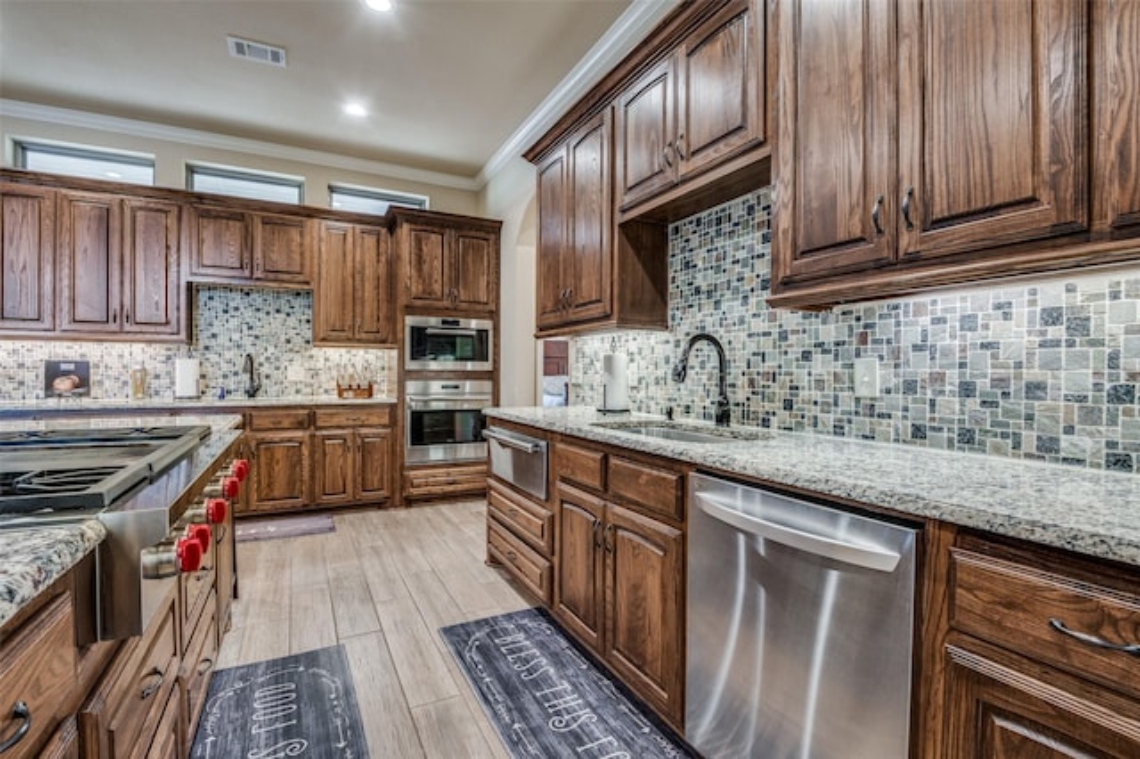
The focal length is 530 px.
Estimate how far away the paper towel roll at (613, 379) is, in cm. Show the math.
Edges: (617, 353), (615, 413)
Real span ~ 31.6 cm
Apparent span = sqrt((617 - 615)**2 + (413 - 353)**2) = 60 px
Distance from the camera = focal length * real span / apparent span = 530 * 31.6 / 60 = 279.1 cm
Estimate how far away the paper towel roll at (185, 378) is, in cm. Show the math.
Edges: (187, 357), (186, 398)
Real span ~ 33.0 cm
Apparent span = sqrt((187 - 186)**2 + (398 - 357)**2) = 41 px
Distance from the camera = focal length * real span / apparent span = 530 * 33.0 / 41 = 426.6 cm
